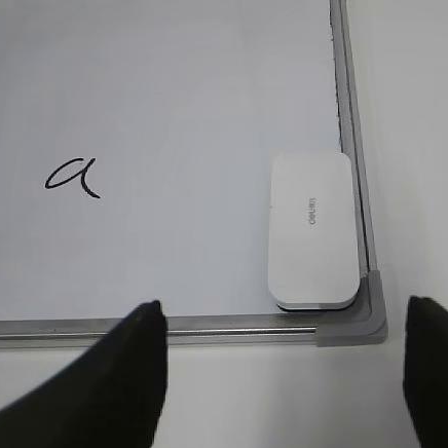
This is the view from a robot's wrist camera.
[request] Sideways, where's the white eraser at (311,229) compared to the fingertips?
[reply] Right by 2.4 cm.
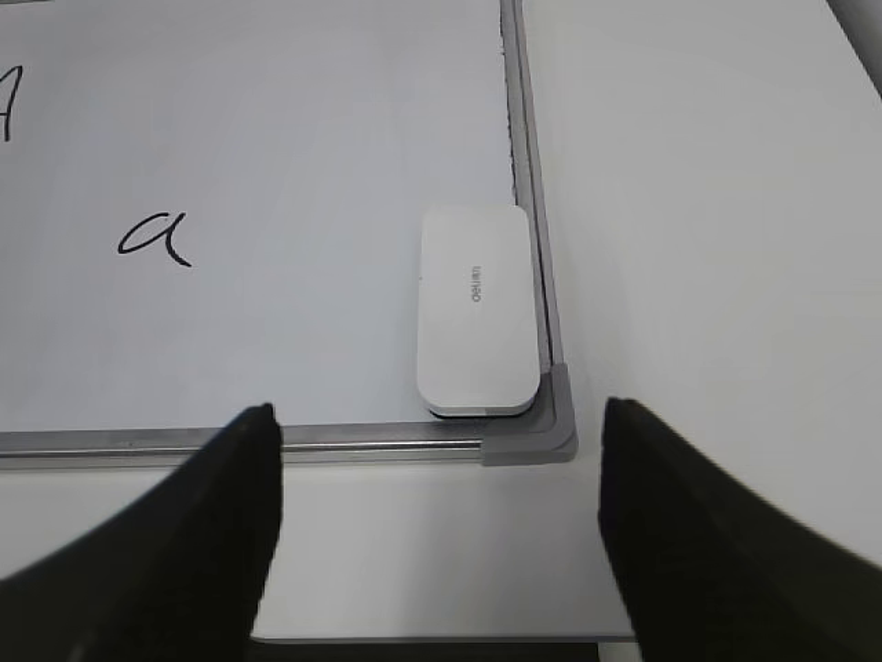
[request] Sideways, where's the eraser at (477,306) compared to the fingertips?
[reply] Right by 2.5 cm.
